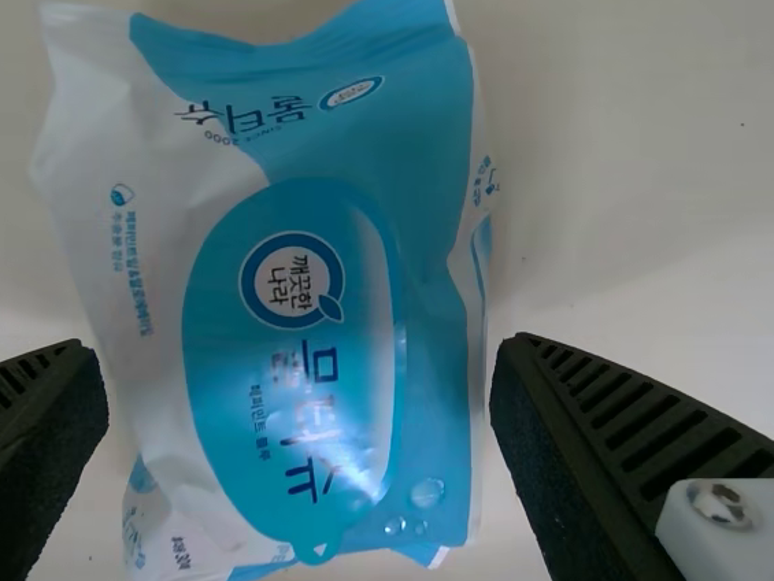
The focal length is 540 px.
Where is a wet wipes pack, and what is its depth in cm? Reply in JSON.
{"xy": [270, 207], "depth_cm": 9.3}
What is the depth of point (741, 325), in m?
0.153
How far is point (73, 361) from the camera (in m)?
0.106
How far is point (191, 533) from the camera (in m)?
0.117
